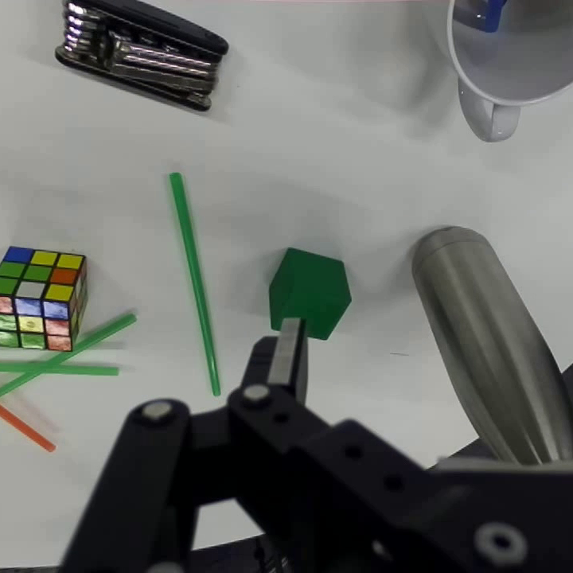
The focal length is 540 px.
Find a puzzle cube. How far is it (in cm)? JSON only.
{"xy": [37, 299], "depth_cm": 38.3}
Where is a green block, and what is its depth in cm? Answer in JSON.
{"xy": [312, 291], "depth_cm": 41.3}
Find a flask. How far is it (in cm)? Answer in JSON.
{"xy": [485, 334], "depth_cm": 35.3}
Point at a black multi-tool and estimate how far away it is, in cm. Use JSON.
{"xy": [142, 52], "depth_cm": 30.5}
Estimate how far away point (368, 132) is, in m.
0.38
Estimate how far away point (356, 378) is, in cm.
56.8
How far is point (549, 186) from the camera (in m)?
0.44
